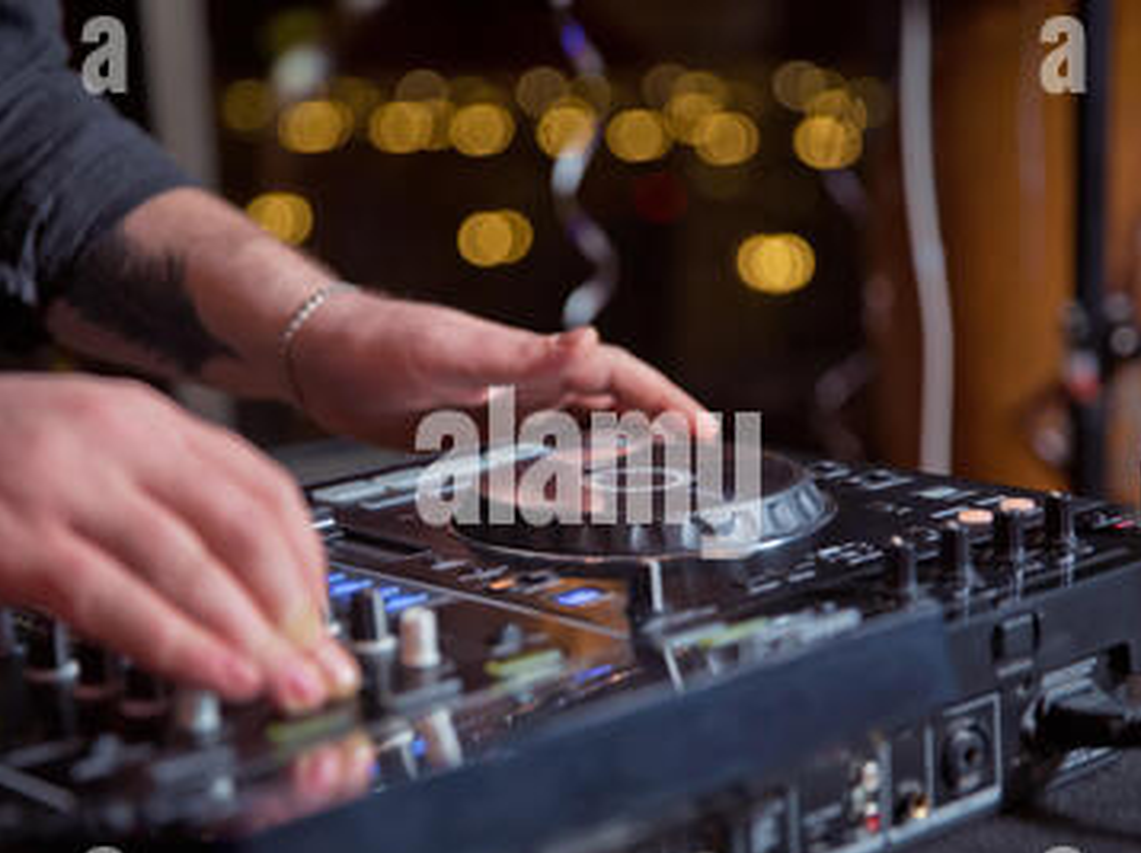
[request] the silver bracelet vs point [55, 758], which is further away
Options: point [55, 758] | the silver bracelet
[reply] the silver bracelet
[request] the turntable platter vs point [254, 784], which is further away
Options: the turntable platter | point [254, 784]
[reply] the turntable platter
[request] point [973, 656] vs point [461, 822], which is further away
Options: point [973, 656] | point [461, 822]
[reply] point [973, 656]
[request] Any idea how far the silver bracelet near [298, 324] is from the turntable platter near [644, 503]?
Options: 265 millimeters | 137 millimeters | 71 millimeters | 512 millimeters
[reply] 265 millimeters
